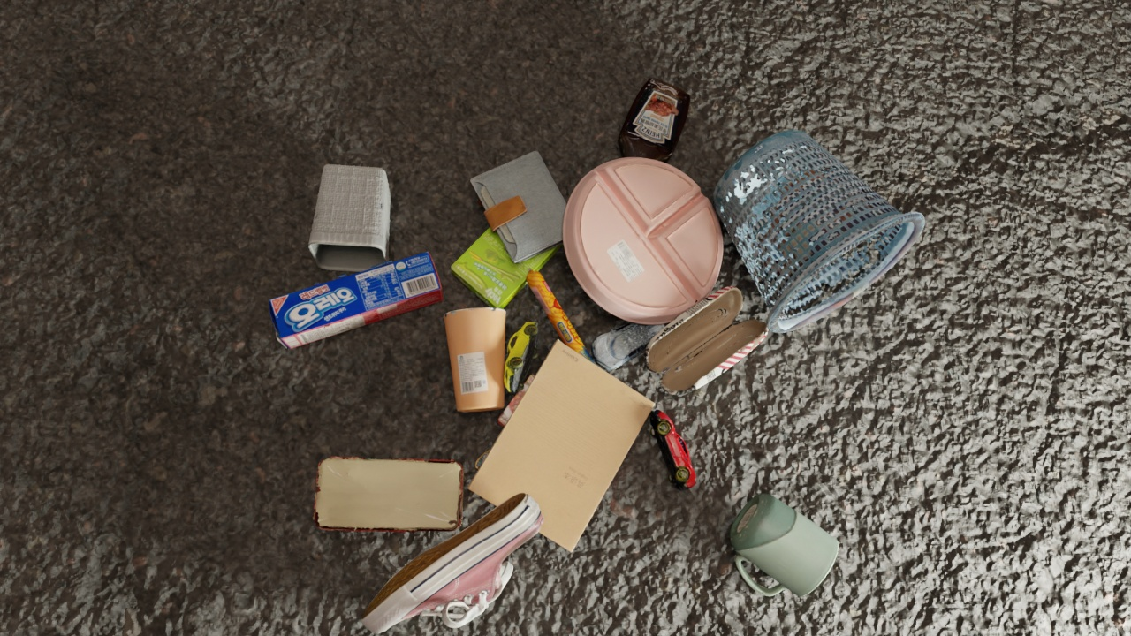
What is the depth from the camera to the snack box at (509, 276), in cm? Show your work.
Edge pixels: (554, 245), (496, 308)
Real size across the line of sight ≈ 11.3 cm
Apparent size = sqrt((554 - 496)^2 + (308 - 245)^2) = 86 px
Focal length ≈ 810 px
Depth = focal length * real size / apparent size = 810 * 11.3 / 86 = 106.4 cm
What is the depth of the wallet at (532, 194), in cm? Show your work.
Edge pixels: (504, 163), (545, 250)
Real size across the line of sight ≈ 12.5 cm
Apparent size = sqrt((545 - 504)^2 + (250 - 163)^2) = 96 px
Depth = focal length * real size / apparent size = 810 * 12.5 / 96 = 105.5 cm
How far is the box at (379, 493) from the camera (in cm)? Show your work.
Edge pixels: (314, 494), (462, 500)
Real size across the line of sight ≈ 17.5 cm
Apparent size = sqrt((462 - 314)^2 + (500 - 494)^2) = 148 px
Depth = focal length * real size / apparent size = 810 * 17.5 / 148 = 95.8 cm
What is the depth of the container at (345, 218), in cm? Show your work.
Edge pixels: (349, 165), (349, 271)
Real size across the line of sight ≈ 13.6 cm
Apparent size = 271 - 165 = 106 px
Depth = focal length * real size / apparent size = 810 * 13.6 / 106 = 103.9 cm
